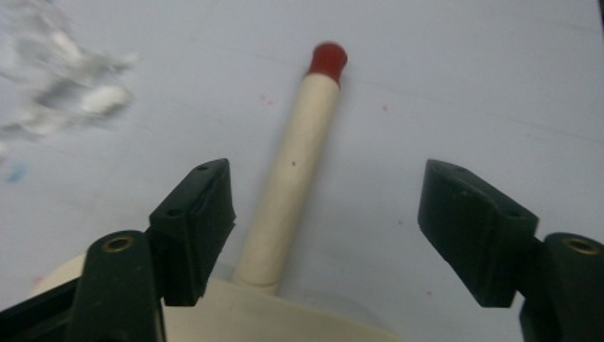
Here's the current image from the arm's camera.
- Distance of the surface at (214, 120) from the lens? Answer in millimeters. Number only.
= 184
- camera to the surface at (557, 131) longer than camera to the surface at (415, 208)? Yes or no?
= Yes.
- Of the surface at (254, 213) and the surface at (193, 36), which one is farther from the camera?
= surface at (193, 36)
